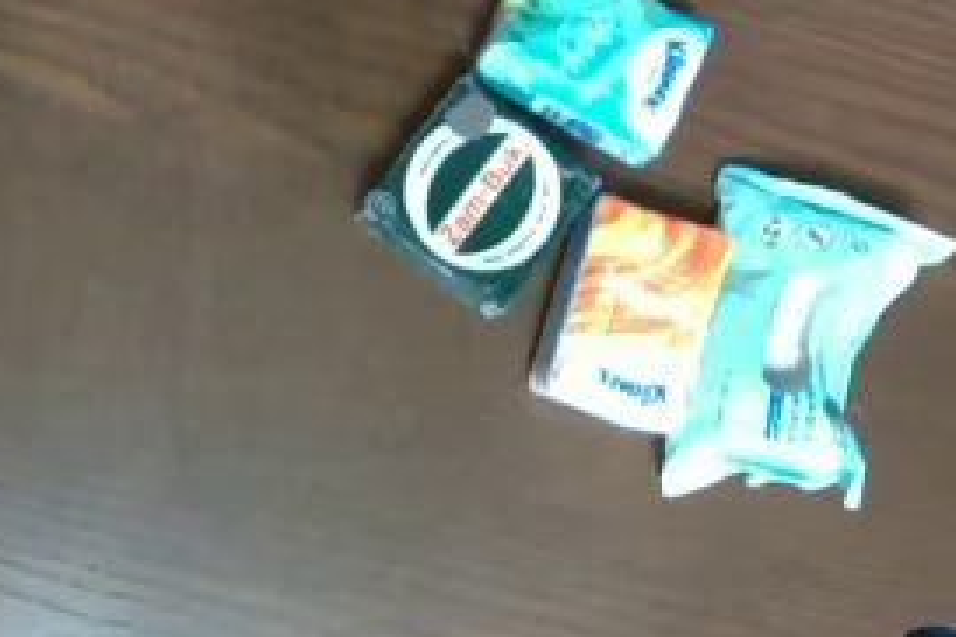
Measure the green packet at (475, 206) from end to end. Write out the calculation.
Physical size ≈ 6.3 cm
Edges: (426, 270), (536, 129)
Size in pixels = √((536 - 426)² + (270 - 129)²) = 179 px
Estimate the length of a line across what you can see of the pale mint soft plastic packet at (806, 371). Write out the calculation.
Physical size ≈ 10.8 cm
Edges: (784, 485), (841, 193)
Size in pixels = √((841 - 784)² + (485 - 193)²) = 298 px
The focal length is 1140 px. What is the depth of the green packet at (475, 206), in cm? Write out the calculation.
Depth = focal length × physical size / size in pixels = 1140 × 6.3 / 179 = 40.1 cm
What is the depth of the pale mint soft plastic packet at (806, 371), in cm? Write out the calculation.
Depth = focal length × physical size / size in pixels = 1140 × 10.8 / 298 = 41.3 cm
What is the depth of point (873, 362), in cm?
43.5
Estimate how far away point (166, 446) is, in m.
0.411
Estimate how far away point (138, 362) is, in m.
0.412
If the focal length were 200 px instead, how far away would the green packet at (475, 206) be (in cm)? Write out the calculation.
Depth = focal length × physical size / size in pixels = 200 × 6.3 / 179 = 7.0 cm
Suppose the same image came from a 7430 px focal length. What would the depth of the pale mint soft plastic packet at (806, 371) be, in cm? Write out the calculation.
Depth = focal length × physical size / size in pixels = 7430 × 10.8 / 298 = 269.3 cm
